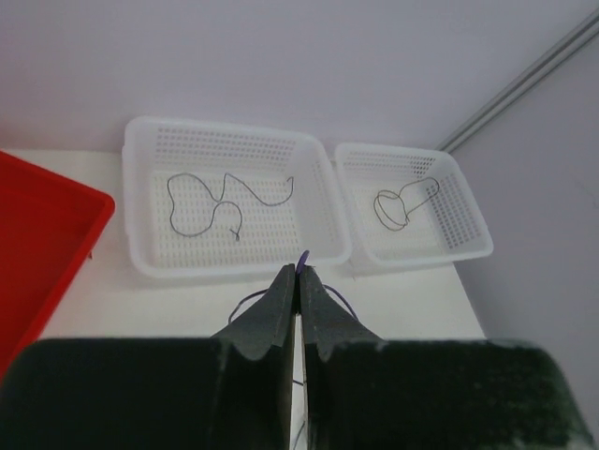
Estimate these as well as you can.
I'd like to know the distance between the point at x=246, y=230 and the point at x=397, y=245. In centimeters, please.
34.7 cm

Quick one: depth of the point at x=96, y=86? In centimeters, please.
50.5 cm

The point at x=219, y=327 is how far from the point at x=15, y=54? In centimeters, please.
44.5 cm

Tell me whether the point at x=219, y=327 is closer to the camera than the point at x=109, y=33. Reply YES or NO.
NO

